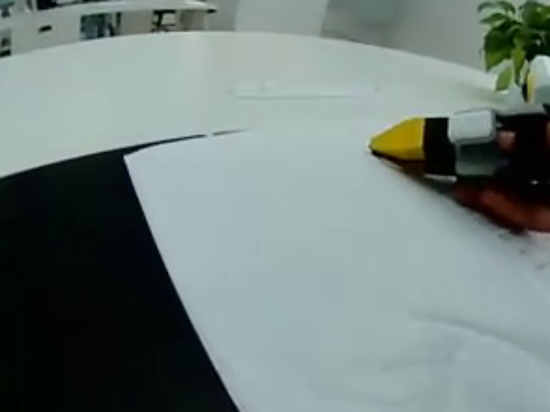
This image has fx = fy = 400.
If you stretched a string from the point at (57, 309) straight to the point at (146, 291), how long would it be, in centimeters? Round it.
4
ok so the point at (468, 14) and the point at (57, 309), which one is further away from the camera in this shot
point at (468, 14)
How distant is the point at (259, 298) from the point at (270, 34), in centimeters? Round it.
96
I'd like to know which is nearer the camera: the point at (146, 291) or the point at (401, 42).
point at (146, 291)
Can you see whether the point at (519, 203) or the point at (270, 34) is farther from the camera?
point at (270, 34)
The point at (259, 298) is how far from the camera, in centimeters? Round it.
17
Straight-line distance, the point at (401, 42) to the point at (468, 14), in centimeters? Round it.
64
